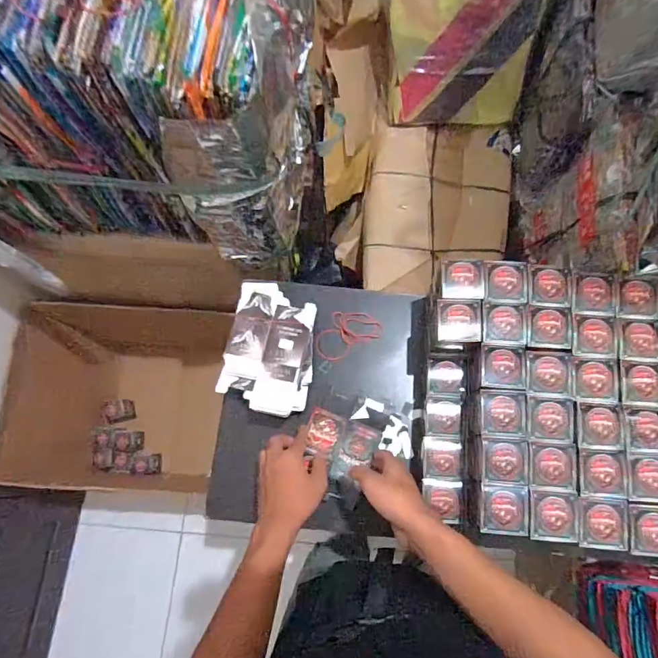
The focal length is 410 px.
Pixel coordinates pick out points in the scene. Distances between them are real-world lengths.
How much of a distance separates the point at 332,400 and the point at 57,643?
137.2 cm

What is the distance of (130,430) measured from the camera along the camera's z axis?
1.389 metres

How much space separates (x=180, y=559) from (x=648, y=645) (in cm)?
126.8

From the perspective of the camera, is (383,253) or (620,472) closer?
(620,472)

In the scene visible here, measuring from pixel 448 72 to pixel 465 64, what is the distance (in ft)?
0.142

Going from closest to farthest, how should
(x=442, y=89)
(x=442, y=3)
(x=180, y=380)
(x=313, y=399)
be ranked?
1. (x=313, y=399)
2. (x=442, y=3)
3. (x=442, y=89)
4. (x=180, y=380)

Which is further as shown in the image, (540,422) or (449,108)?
(449,108)

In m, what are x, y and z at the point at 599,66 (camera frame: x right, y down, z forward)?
(0.554, -0.525, 0.851)

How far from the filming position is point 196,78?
48.5cm

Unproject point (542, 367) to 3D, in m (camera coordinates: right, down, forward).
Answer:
(0.284, 0.053, 0.519)

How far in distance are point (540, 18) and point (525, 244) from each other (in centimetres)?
52.6

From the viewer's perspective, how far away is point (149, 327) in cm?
142.9

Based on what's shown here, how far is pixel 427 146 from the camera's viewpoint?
4.115 ft

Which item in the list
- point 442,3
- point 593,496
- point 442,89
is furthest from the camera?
point 442,89

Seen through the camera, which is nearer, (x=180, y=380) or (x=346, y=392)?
(x=346, y=392)

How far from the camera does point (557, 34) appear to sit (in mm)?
1007

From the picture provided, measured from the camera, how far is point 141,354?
142.5 cm

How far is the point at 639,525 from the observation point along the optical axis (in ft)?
1.480

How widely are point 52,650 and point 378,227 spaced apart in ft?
5.325

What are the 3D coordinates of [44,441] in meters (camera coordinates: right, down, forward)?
(-0.783, 0.324, 1.206)

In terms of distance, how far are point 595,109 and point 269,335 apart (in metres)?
0.831

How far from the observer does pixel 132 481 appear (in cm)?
135.7

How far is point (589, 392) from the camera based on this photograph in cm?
50.3
